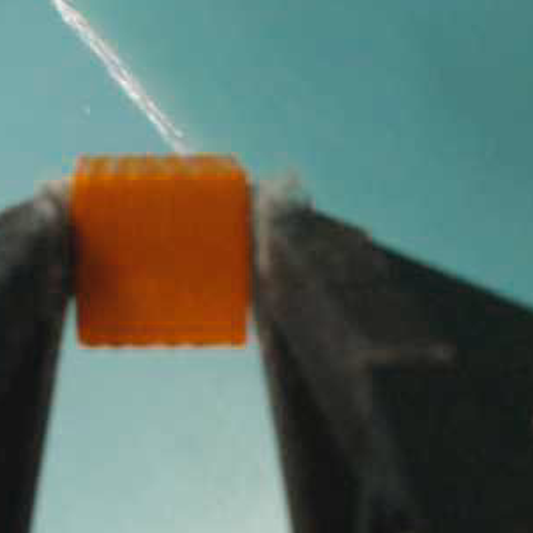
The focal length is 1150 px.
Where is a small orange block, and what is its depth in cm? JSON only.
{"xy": [157, 251], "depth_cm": 15.1}
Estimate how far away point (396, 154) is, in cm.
36.3
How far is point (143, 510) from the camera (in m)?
0.349
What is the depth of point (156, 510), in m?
0.350
